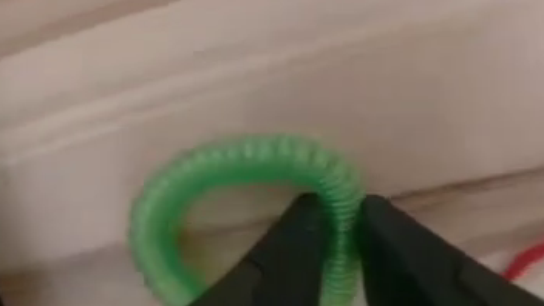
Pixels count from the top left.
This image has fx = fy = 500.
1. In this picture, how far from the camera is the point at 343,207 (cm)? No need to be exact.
About 10 centimeters.
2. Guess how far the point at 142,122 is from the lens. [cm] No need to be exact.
I'd say 11 centimeters.
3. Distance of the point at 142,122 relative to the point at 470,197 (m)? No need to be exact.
My estimate is 0.07 meters.
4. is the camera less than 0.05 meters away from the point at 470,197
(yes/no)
No.
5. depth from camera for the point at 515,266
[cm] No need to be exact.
Estimated at 11 centimeters.
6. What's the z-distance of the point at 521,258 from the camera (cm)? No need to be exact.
Somewhere near 11 centimeters.
